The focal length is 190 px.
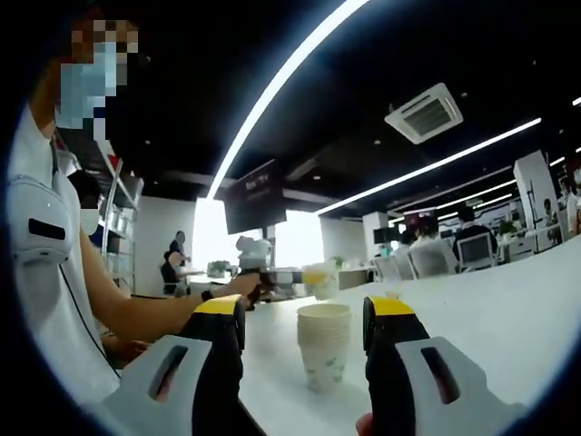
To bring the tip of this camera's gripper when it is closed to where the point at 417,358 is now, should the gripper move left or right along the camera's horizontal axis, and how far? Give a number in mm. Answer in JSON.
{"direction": "right", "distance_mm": 37}

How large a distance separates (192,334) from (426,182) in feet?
20.529

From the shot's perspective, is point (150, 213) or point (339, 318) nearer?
point (339, 318)

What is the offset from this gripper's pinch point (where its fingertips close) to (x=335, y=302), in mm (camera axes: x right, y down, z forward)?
(154, 373, 711)

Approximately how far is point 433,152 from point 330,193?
3.187 metres

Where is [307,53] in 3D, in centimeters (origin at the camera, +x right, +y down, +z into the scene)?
(6.1, -147.1, 132.9)

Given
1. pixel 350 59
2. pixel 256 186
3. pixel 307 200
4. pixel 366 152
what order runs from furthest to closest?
pixel 307 200 → pixel 366 152 → pixel 350 59 → pixel 256 186

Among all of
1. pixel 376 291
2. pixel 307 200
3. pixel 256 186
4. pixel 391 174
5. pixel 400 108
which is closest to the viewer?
pixel 376 291

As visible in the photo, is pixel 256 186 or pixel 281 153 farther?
pixel 281 153

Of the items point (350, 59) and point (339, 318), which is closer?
point (339, 318)

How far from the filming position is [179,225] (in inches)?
171.71

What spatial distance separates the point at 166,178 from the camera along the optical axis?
3675mm

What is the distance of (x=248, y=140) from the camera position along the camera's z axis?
3.263 m

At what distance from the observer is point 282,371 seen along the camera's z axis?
250 millimetres

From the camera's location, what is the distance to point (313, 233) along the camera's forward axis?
644.0 cm

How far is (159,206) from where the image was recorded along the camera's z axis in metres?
4.173

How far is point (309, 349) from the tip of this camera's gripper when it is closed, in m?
0.135

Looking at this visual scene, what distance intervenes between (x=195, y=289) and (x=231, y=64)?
3080mm

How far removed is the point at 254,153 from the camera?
3655mm

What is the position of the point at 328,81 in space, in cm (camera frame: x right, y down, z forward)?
(37.1, -177.1, 215.0)

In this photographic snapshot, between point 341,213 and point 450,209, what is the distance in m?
4.296

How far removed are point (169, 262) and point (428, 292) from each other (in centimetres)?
404.0

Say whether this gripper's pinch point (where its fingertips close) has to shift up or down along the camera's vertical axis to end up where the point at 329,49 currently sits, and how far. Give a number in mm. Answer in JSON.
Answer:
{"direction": "up", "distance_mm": 1999}

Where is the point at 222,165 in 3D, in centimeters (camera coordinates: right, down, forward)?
(-141.8, -84.8, 323.9)

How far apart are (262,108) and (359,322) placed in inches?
89.92

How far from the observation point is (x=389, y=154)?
12.435 feet

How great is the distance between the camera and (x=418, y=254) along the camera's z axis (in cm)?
156.1
